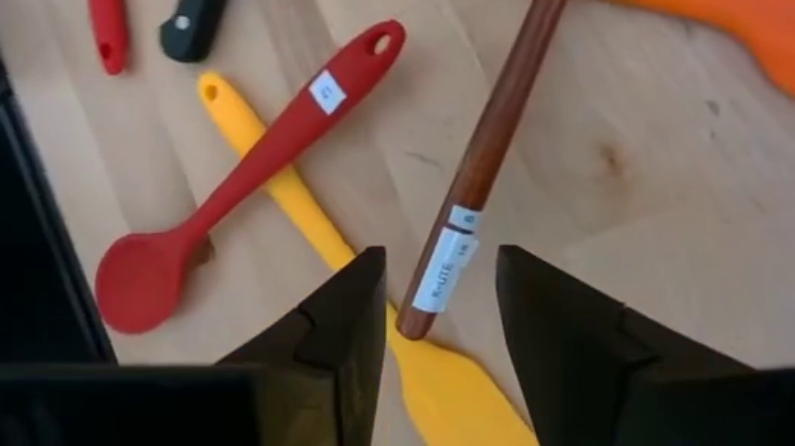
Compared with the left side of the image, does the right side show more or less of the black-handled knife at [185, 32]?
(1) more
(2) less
2
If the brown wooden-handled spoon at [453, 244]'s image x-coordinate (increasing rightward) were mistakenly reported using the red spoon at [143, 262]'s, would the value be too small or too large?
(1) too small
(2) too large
1
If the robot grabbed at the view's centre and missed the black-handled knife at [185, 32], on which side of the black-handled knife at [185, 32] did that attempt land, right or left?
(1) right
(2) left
1
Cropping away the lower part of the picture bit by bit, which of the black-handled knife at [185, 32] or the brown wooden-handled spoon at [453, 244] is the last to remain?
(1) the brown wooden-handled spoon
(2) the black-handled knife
2
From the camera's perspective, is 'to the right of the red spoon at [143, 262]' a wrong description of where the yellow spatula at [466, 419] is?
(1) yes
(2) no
2
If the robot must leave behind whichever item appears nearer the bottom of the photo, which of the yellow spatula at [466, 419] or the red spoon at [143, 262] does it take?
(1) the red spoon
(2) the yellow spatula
1
